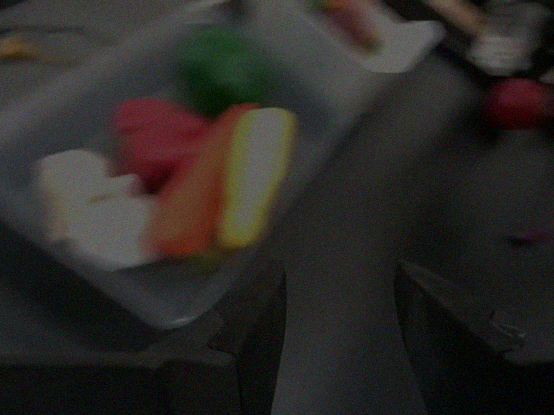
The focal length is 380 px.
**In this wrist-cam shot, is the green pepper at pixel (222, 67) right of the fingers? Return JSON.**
{"result": false}

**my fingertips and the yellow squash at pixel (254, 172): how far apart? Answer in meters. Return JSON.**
{"result_m": 0.194}

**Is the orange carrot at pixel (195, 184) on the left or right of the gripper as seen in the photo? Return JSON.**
{"result": "left"}

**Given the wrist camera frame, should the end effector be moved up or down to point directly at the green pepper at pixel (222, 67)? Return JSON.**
{"result": "up"}

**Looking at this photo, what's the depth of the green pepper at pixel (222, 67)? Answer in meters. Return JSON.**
{"result_m": 0.323}

